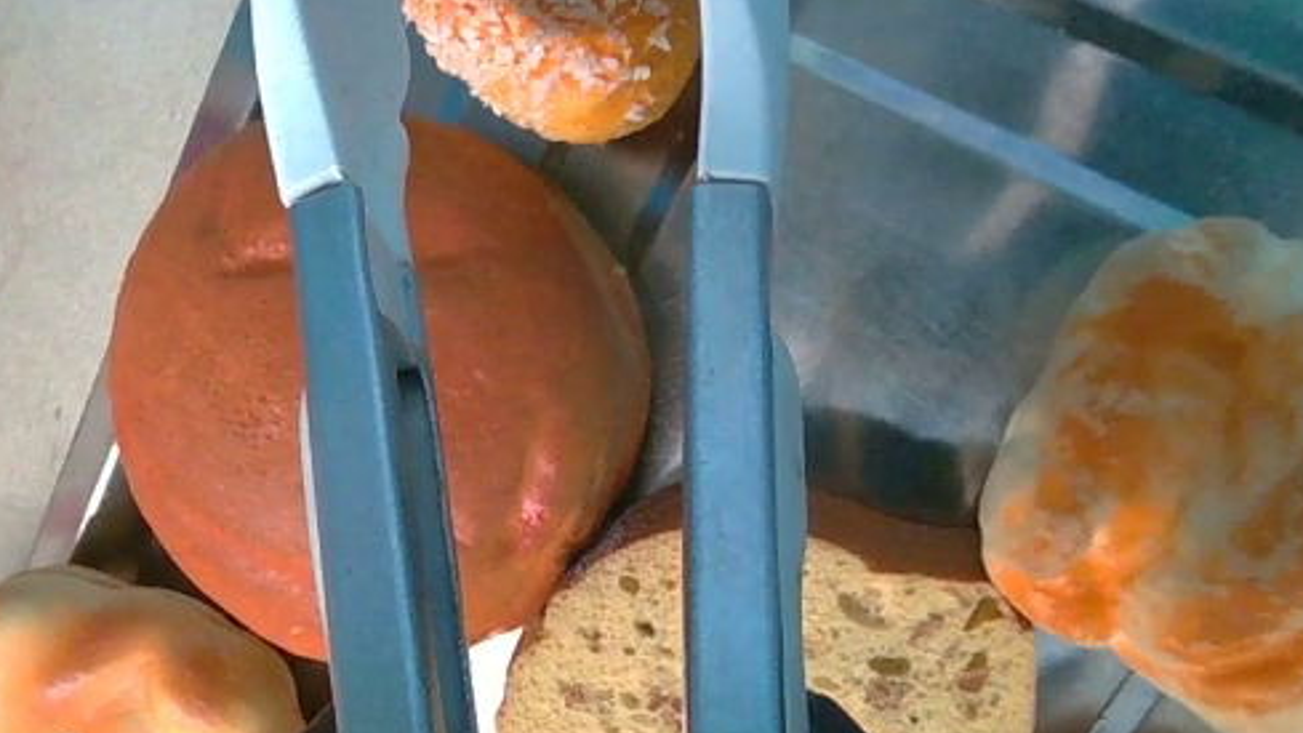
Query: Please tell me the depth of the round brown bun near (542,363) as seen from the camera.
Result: 15.5 centimetres
